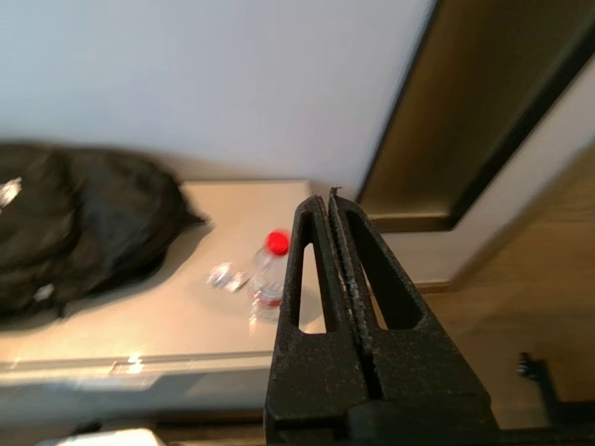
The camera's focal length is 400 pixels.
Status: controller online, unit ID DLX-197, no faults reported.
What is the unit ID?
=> DLX-197
Quick one: depth of point column 573, row 285? Tell me briefly.
=> 1820 millimeters, roughly.
Please estimate how far point column 195, row 95 lies from point column 573, row 285. Tell me briefly.
=> 1867 millimeters or so.
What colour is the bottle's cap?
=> The bottle's cap is red.
What's the camera's distance to the bottle at column 268, row 275? Tell me briefly.
=> 579 millimeters from the camera.
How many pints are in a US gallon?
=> 8 pints
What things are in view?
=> A black bag, a clear bottle, a small shiny crumpled item, a pale tabletop, a wall and black gripper fingers are in view.
what is distance between the bottle at column 268, row 275 and point column 412, row 205
Tell me briefly.
=> About 665 millimeters, straight-line.
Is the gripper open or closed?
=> Closed
